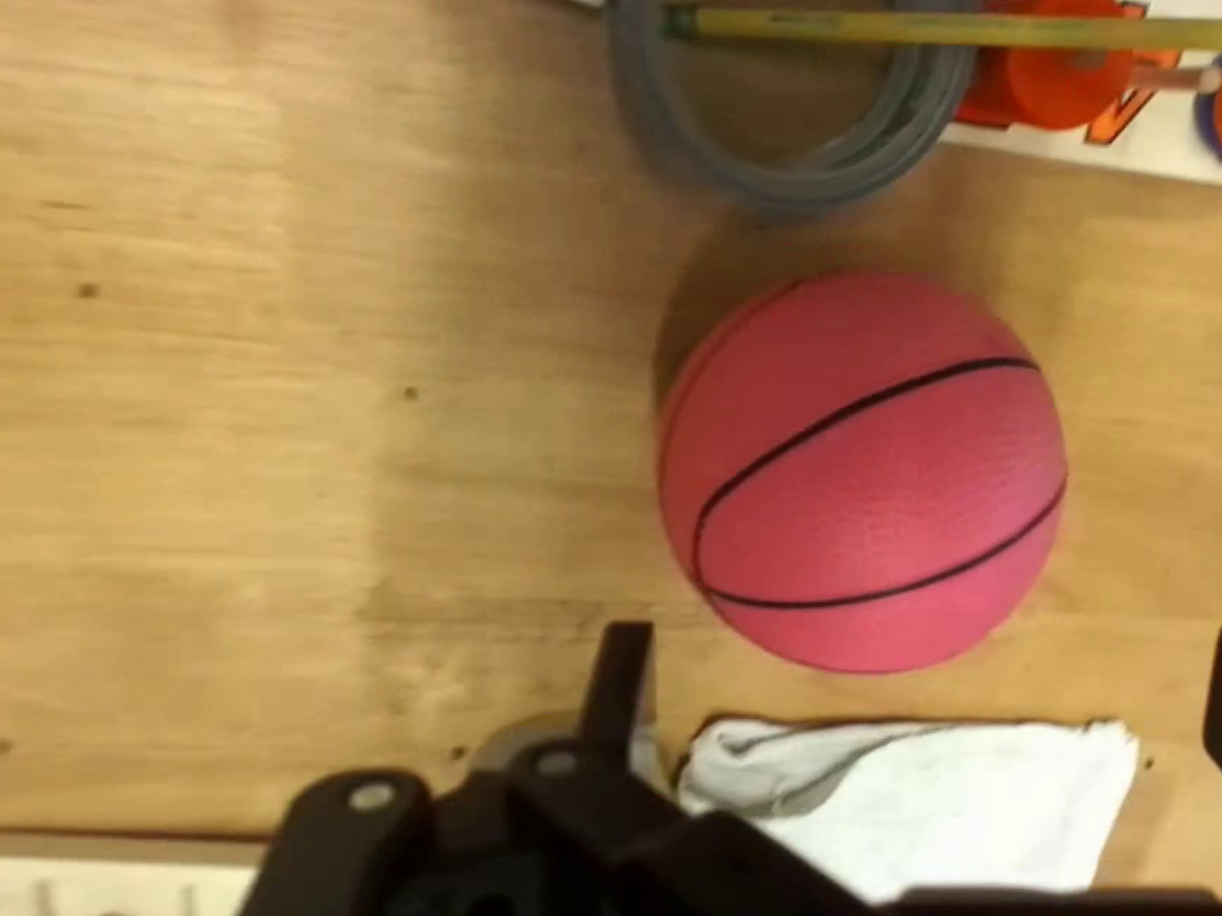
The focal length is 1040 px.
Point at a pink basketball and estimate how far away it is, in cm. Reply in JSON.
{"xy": [858, 416], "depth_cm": 26.0}
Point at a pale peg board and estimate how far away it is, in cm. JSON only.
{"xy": [1161, 146], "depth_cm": 33.3}
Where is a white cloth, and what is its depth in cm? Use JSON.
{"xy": [909, 803], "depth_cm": 44.3}
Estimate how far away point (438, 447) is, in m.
0.344
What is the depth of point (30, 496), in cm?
32.9
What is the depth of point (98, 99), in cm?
28.5
